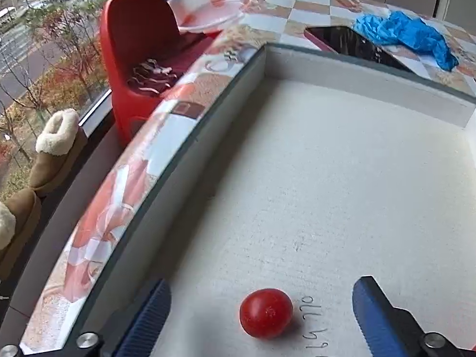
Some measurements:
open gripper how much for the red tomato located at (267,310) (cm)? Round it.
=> 2 cm
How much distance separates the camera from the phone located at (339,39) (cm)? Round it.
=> About 32 cm from the camera.
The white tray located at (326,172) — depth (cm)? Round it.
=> Estimated at 19 cm.
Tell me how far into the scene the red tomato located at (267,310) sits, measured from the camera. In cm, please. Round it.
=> Around 11 cm.
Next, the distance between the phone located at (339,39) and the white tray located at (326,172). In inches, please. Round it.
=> Roughly 9 in.
